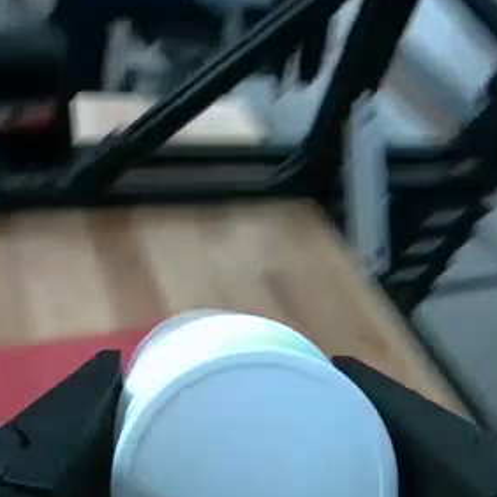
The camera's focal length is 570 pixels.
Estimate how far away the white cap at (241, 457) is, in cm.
7.2
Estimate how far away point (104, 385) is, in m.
0.09
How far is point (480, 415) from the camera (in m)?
0.40
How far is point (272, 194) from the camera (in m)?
0.54
